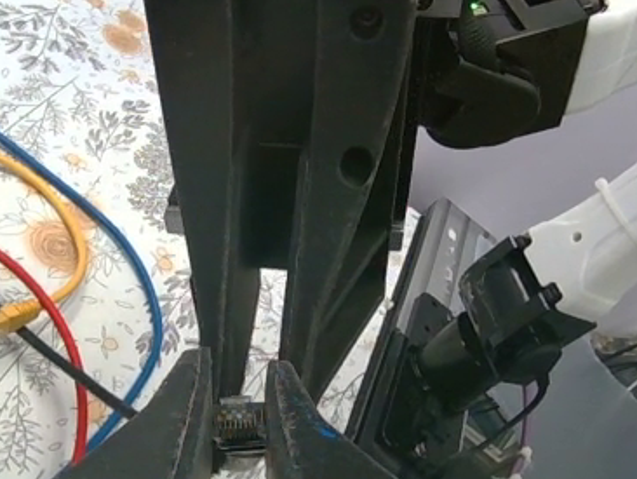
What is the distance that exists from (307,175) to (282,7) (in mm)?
40

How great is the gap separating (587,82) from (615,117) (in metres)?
0.47

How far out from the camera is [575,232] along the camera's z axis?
465 mm

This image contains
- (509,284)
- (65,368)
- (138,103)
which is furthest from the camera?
(138,103)

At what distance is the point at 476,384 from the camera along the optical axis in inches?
21.08

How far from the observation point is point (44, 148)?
1.597 feet

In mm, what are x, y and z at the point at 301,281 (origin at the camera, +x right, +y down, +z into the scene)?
(-4, 10, 167)

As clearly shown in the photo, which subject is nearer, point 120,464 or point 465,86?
point 120,464

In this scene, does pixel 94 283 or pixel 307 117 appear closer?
pixel 307 117

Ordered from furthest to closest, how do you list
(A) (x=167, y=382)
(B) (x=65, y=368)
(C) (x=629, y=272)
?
(C) (x=629, y=272) > (B) (x=65, y=368) > (A) (x=167, y=382)

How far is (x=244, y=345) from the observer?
183 mm

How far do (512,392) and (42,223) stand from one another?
440mm

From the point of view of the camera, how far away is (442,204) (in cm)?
81.5

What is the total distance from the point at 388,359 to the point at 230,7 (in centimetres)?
43.5

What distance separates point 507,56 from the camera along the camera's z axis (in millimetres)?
271

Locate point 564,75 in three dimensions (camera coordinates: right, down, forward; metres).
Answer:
(0.098, -0.065, 0.290)

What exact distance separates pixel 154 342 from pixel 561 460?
40.6cm

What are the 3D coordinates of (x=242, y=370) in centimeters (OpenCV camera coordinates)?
(-2.0, 3.5, 18.1)

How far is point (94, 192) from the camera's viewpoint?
489mm

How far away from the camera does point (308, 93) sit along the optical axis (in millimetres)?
173

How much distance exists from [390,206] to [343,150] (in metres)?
0.04

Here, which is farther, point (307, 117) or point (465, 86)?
point (465, 86)

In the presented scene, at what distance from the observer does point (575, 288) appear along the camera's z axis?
46.2cm
